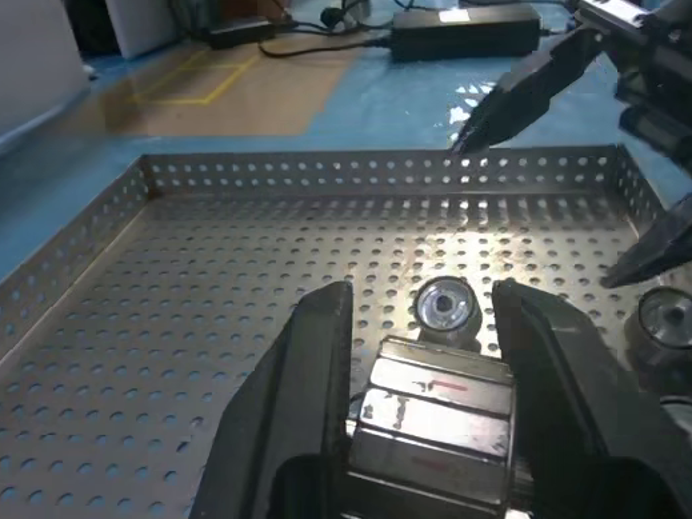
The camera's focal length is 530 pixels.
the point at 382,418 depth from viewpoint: 88 millimeters
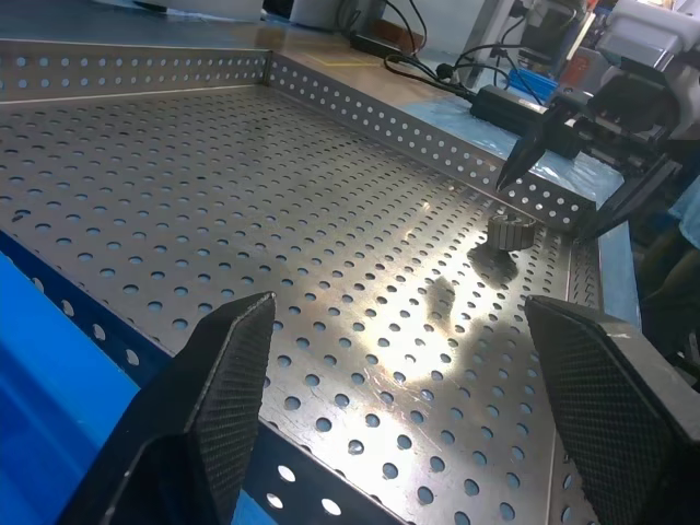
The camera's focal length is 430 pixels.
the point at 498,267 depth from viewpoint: 325 millimeters
